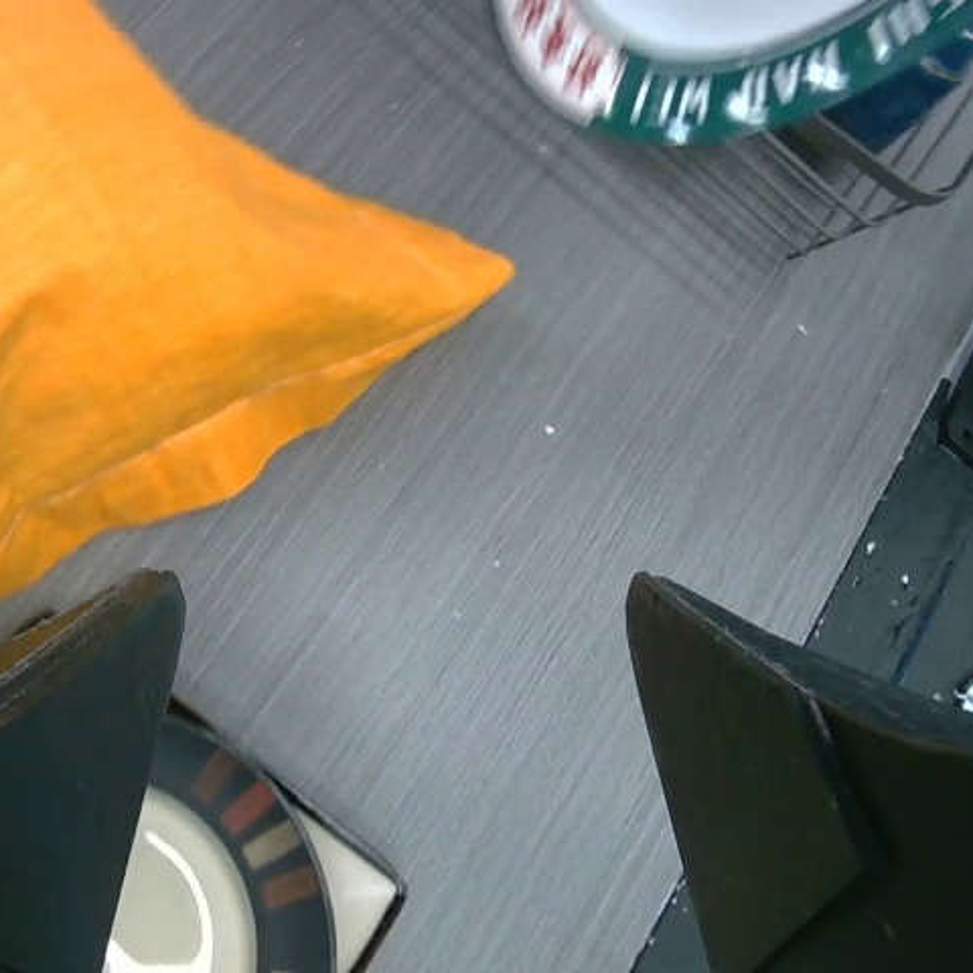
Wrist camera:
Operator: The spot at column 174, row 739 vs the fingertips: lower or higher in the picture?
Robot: lower
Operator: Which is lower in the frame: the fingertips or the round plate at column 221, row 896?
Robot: the round plate at column 221, row 896
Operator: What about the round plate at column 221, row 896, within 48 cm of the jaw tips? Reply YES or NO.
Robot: YES
